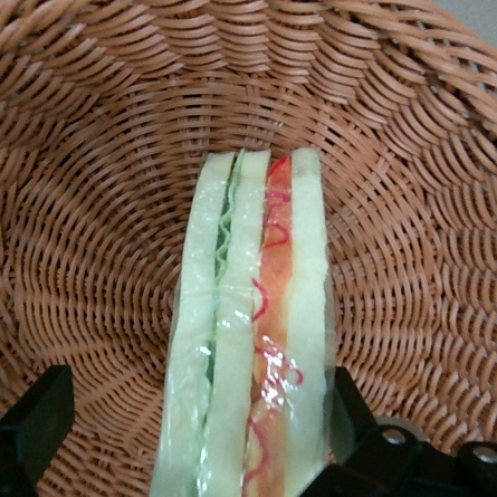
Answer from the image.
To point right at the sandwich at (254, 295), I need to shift 19 mm right and 35 mm up.
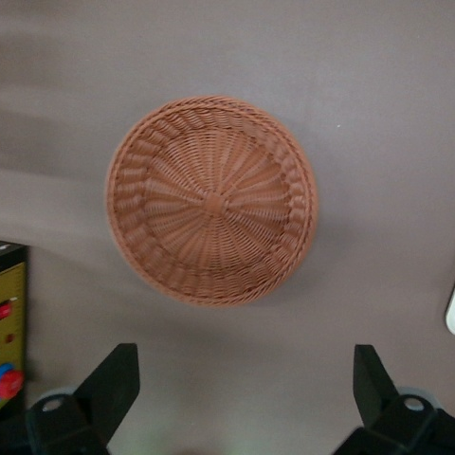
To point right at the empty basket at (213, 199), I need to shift 78 mm left and 37 mm up.
